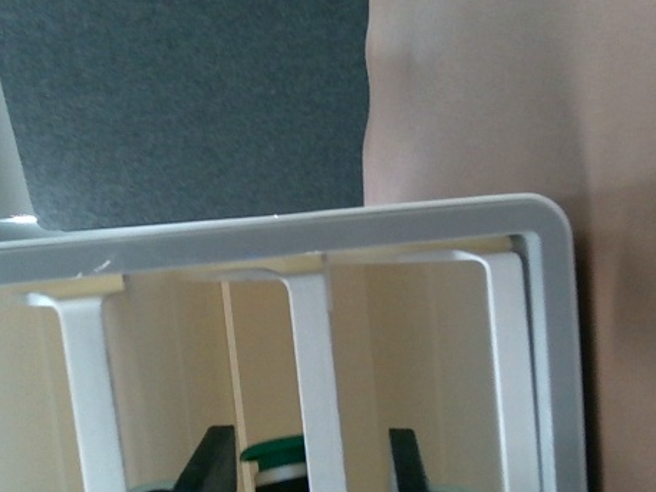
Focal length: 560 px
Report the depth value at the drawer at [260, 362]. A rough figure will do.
27 cm

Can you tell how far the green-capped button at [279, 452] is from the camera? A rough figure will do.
24 cm

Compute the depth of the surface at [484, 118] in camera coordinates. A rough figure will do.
26 cm

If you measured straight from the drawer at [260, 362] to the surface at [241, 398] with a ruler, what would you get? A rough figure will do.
2 cm

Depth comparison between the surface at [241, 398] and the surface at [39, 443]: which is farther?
the surface at [241, 398]

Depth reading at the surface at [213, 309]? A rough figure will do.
28 cm

